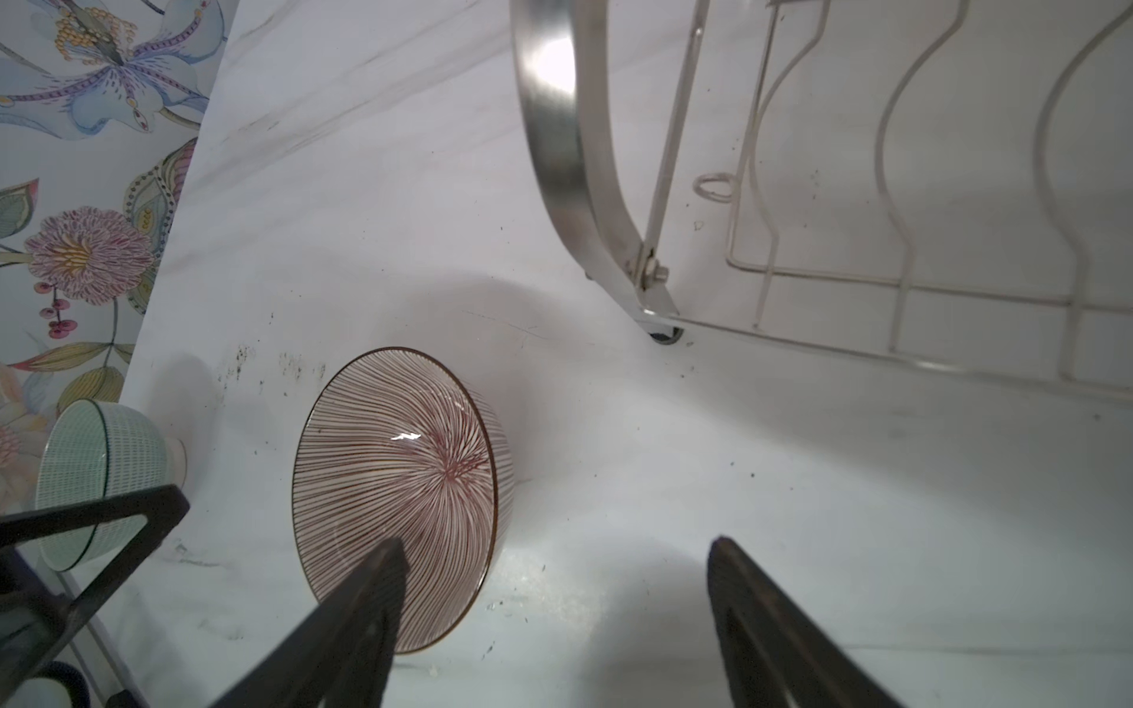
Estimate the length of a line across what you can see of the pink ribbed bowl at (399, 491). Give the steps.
Physical size: about 10.9 cm
Opposite edges: (302, 429), (492, 558)
Apparent size = sqrt((492 - 302)^2 + (558 - 429)^2) = 230 px
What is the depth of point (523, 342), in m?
0.218
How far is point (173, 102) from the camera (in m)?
0.420
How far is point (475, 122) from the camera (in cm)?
25.0
